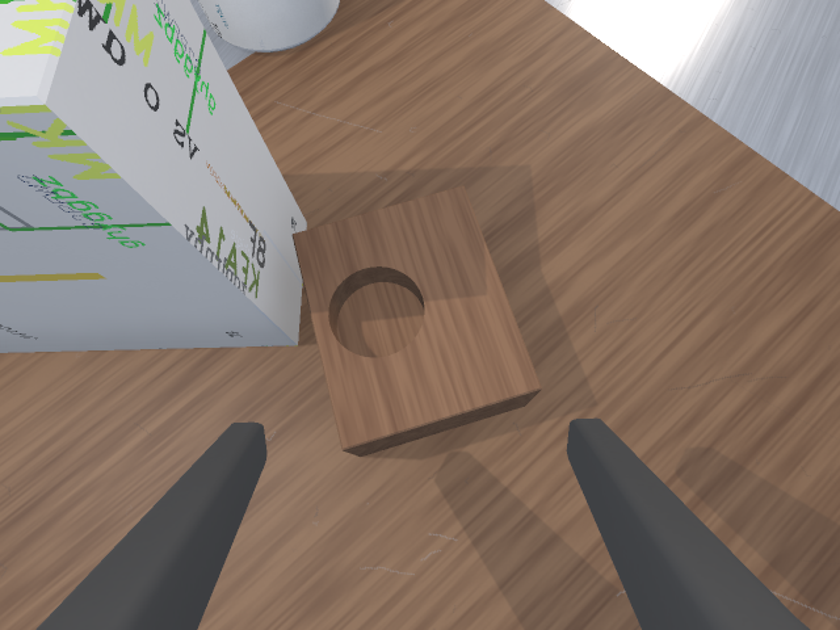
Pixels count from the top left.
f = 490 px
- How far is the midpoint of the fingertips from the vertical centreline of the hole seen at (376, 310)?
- 1.7 inches
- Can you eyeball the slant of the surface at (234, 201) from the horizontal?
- 90°
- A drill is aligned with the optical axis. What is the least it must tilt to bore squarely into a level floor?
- 20°
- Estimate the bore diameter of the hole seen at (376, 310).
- 1.2 inches
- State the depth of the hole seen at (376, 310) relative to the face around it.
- 0.5 inches
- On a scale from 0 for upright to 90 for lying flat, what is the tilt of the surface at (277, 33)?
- 0°
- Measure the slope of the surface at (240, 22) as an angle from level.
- 90°
